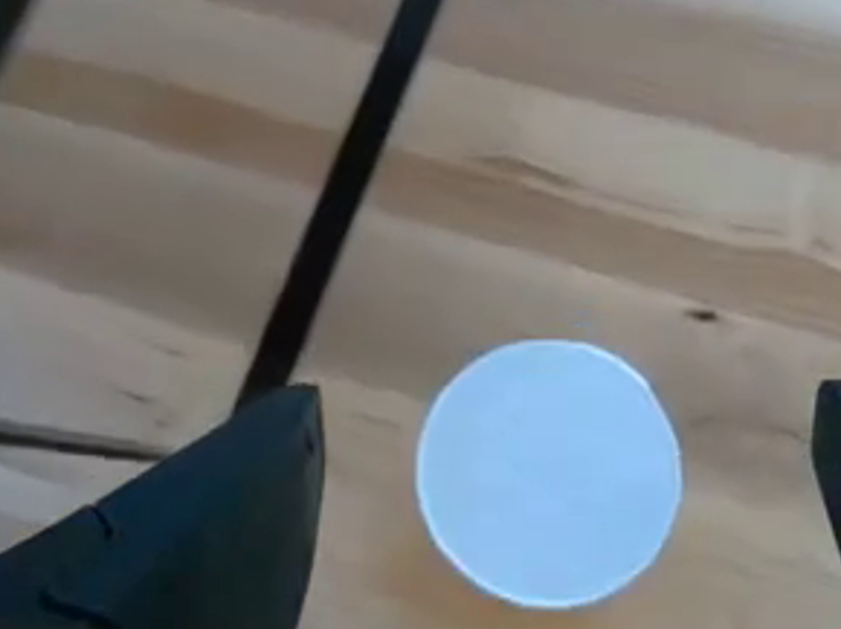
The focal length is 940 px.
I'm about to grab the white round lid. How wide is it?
4.3 cm.
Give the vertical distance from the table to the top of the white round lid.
7.0 cm.
